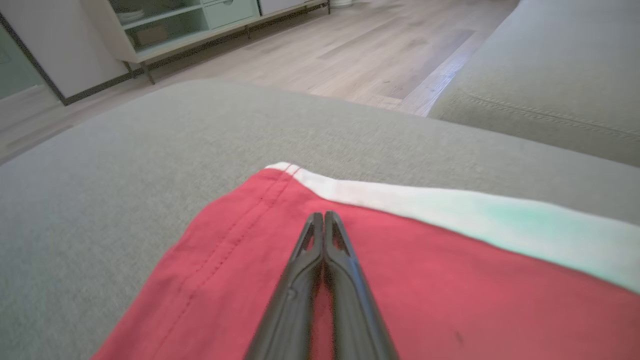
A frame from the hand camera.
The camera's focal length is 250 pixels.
How distant is the garment at pixel (450, 280) from the spot at (371, 142)? -> About 13.5 cm.
How far away from the viewer does the garment at pixel (450, 280) sit? -> About 10.7 cm.
The spot at (71, 315) to the spot at (144, 49), how far? -> About 198.0 cm.
what is distance of the spot at (71, 315) to the camera -> About 12.8 cm.
How far into the scene is the spot at (301, 103), counting from the camera? -> About 29.3 cm.
Which is closer: the spot at (144, 49), the spot at (371, 142)? -> The spot at (371, 142).
